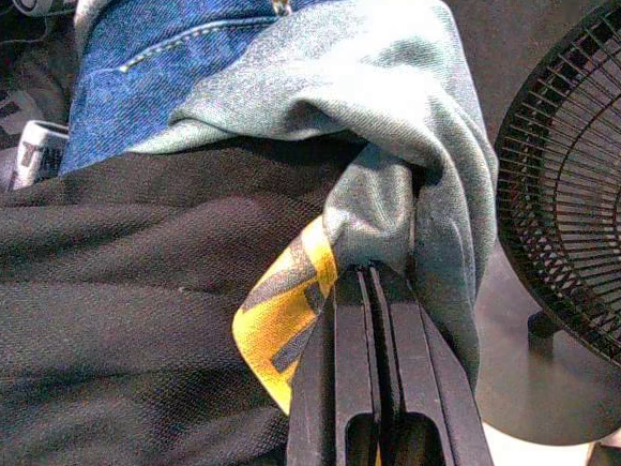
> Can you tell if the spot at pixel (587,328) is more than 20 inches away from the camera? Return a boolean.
False
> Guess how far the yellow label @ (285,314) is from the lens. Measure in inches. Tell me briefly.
Looks like 4.1 inches.
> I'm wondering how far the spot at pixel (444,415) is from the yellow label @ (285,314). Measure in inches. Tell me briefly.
About 1.8 inches, straight-line.
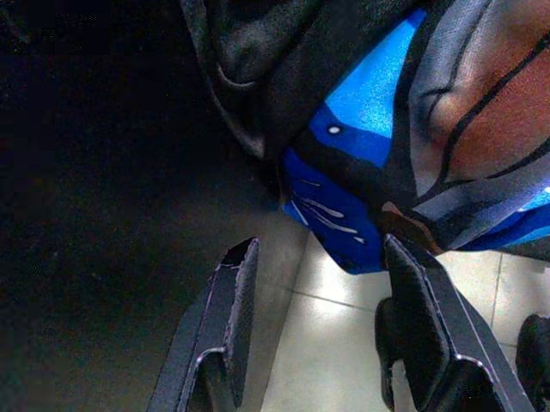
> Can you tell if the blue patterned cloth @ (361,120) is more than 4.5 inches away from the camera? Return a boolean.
True
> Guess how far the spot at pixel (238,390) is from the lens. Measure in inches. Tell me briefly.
Looks like 3.2 inches.
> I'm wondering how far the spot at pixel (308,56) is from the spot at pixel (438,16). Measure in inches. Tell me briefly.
About 2.0 inches, straight-line.
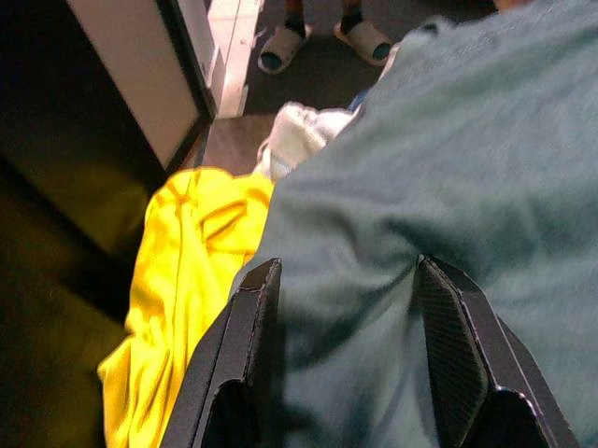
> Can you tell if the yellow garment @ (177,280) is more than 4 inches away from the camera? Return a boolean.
True
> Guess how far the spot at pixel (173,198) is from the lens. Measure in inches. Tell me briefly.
Looks like 9.6 inches.
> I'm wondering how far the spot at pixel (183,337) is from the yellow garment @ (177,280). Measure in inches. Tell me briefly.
About 1.2 inches, straight-line.
